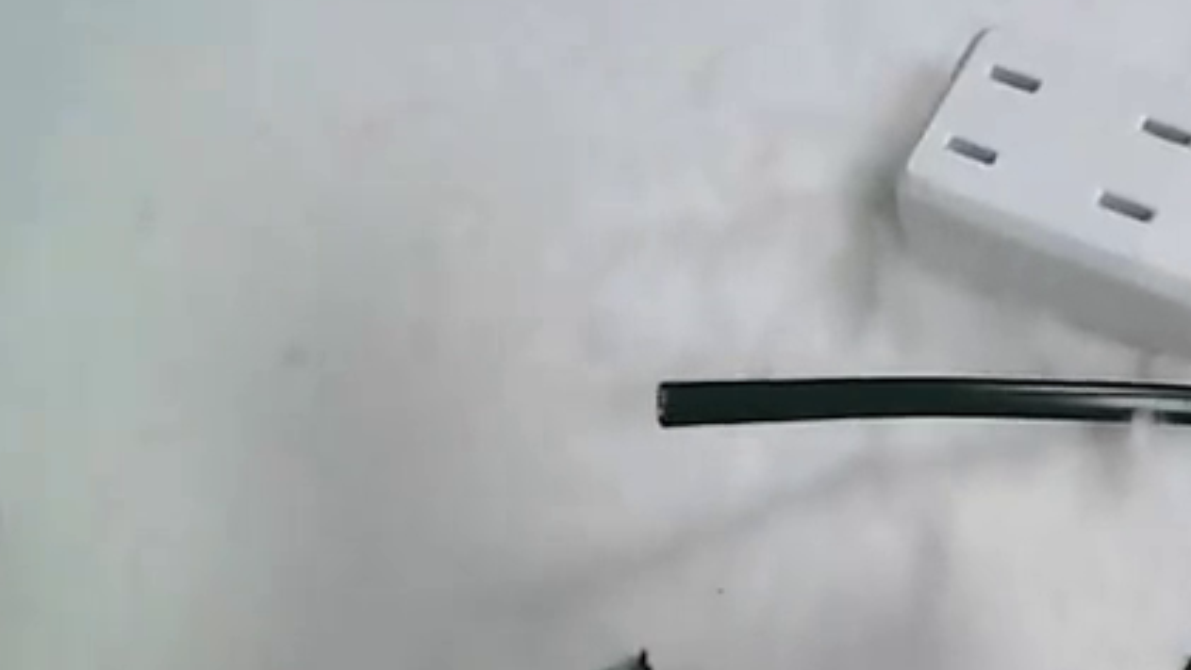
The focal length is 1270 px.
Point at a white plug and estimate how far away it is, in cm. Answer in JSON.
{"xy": [1079, 185], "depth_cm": 16.0}
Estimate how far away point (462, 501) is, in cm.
18.7
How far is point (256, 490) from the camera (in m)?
0.20
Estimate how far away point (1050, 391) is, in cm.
16.3
